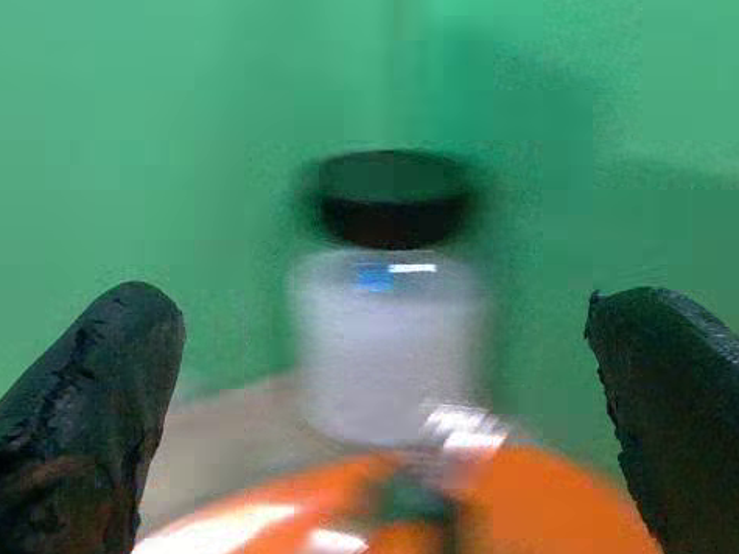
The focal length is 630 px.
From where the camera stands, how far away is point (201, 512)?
27.0cm

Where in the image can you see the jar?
(386, 301)

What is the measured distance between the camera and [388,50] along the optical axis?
41.0 cm

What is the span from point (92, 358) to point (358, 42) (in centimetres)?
36.4

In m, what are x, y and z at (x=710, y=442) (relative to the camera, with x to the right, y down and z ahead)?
(0.039, 0.019, 0.074)

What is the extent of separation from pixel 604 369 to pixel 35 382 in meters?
0.08

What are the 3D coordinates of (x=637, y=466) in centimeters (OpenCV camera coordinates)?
(3.7, 2.6, 9.1)

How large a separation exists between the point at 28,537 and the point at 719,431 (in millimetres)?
74

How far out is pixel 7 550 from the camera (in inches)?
2.32

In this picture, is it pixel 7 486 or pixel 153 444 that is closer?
pixel 7 486

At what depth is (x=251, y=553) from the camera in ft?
0.84

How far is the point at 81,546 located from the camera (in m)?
0.07

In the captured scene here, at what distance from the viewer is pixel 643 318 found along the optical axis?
89 mm

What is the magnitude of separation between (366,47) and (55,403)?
0.37 metres

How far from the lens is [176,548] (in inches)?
9.97

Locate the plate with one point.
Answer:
(469,543)

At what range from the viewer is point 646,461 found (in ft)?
0.29
